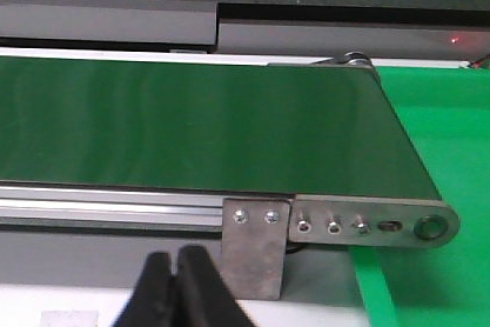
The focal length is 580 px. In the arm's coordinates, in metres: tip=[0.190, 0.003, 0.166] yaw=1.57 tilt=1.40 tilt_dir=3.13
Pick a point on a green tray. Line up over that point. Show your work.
Green tray: pixel (457, 257)
Where the gripper would land: below the picture
Gap right in the picture ~ 0.173 m
Gap up in the picture ~ 0.182 m
Picture right, in the arm's axes = (cos(yaw), sin(yaw)) = (cos(1.57), sin(1.57)) = (0.001, 1.000)
Picture up, in the arm's axes = (-sin(yaw), cos(yaw)) = (-1.000, 0.001)
Move = gap right * picture right + gap up * picture up = 0.173 * (0.001, 1.000) + 0.182 * (-1.000, 0.001) = (-0.182, 0.173) m
New position = tip + move = (0.190, 0.003) + (-0.182, 0.173) = (0.008, 0.176) m
Distance to move = sqrt((-0.182)**2 + 0.173**2) = 0.251 m
Lined up to begin with (within 0.02 m)? 0.251 >= 0.02, so no
